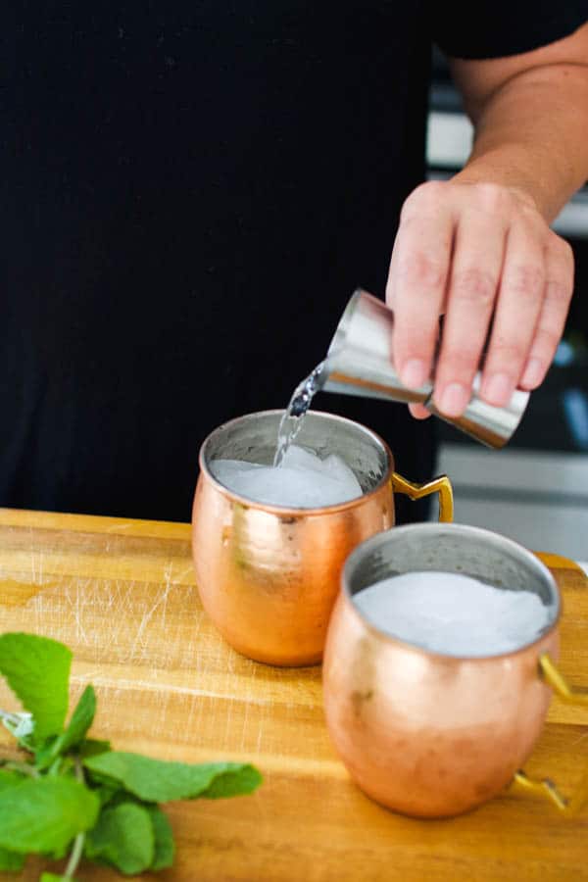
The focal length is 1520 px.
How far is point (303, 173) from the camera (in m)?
0.82
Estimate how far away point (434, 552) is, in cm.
61.3
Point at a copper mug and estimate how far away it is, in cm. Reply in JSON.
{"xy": [284, 542], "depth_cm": 61.1}
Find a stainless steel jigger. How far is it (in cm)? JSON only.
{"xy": [383, 381], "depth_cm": 60.8}
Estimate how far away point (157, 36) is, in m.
0.77
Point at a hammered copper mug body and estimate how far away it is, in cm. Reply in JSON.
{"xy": [429, 693], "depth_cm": 53.7}
